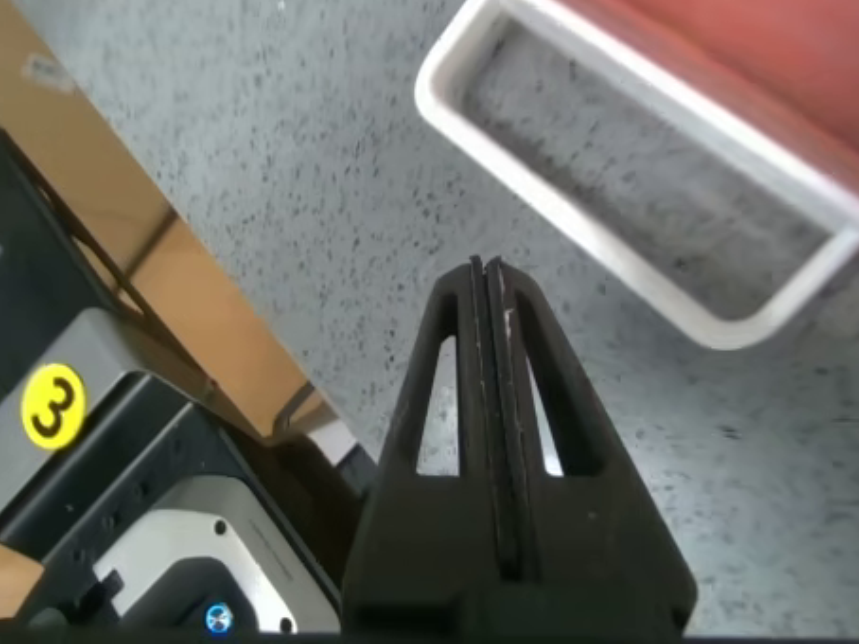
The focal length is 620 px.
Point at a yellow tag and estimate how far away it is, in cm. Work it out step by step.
Location: (53, 394)
Edges: (53, 364), (53, 449)
Apparent size = 449 - 364 = 85 px
Real size ≈ 4.9 cm
Depth = focal length × real size / apparent size = 620 × 4.9 / 85 = 35.7 cm
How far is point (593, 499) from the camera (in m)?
0.075
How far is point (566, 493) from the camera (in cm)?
7.5
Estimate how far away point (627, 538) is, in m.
0.070
